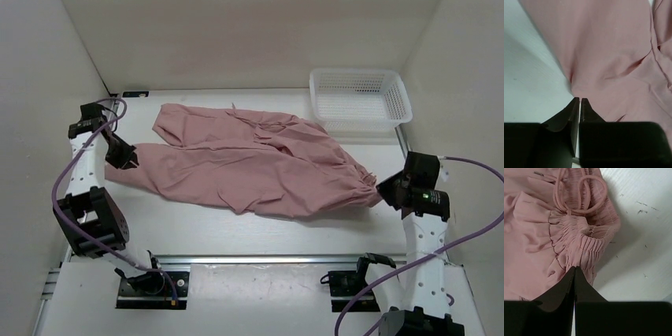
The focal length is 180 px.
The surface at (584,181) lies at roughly 10 in from the camera.
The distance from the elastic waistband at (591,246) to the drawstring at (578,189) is 5 in.
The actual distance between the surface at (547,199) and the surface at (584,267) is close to 6 in.
